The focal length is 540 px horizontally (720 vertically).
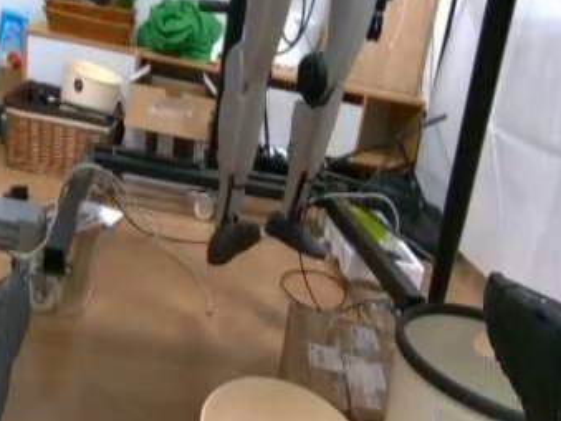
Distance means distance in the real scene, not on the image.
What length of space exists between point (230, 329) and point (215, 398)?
0.709m

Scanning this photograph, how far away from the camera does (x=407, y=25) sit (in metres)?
2.531

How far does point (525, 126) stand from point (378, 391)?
4.181ft

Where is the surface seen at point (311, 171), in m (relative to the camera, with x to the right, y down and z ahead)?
(0.080, -0.076, 1.467)

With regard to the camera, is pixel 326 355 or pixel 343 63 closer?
pixel 326 355

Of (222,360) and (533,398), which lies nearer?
(533,398)

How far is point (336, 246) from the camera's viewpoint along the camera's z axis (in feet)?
6.501

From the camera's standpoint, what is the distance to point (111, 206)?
1.937 m

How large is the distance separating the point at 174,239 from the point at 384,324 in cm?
73.3

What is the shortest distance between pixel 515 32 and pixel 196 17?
125.2cm

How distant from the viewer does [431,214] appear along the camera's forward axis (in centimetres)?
241.3

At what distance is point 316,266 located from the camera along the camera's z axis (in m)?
1.968

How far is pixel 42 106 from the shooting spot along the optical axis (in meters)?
2.001

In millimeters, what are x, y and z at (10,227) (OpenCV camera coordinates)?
(-793, 33, 1484)

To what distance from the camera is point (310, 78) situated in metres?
1.366

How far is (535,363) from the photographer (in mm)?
109

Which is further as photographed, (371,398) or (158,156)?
(158,156)

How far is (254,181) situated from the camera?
210.2 cm

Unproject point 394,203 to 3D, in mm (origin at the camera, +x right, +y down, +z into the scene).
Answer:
(448, -19, 2240)

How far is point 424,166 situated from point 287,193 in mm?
1262

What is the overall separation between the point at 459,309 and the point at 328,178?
1.537 m

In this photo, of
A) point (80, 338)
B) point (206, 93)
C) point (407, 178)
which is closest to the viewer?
point (80, 338)

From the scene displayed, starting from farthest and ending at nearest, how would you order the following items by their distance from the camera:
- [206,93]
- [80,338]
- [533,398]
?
[206,93], [80,338], [533,398]
